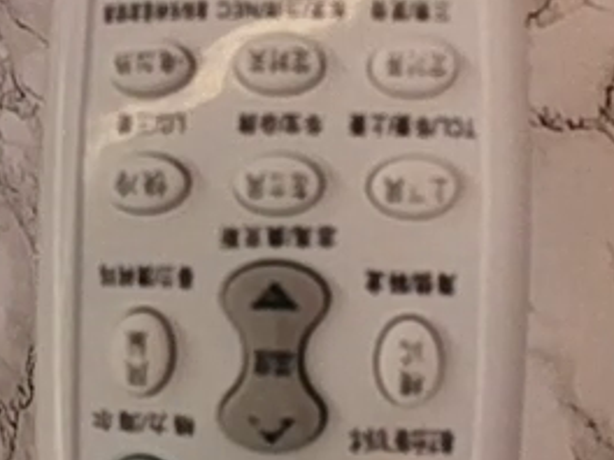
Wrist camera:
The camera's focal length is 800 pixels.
In three-dimensional space, how far apart are pixel <533, 70> and pixel <89, 245>?
=> roughly 6 inches
I want the depth gap: how far behind pixel <108, 417> is pixel <533, 70>?
=> Pixel <533, 70> sits 5 inches further back.
Report the depth value at pixel <324, 126>.
=> Looks like 3 inches.
Camera-to-pixel <89, 245> range?
=> Roughly 3 inches.
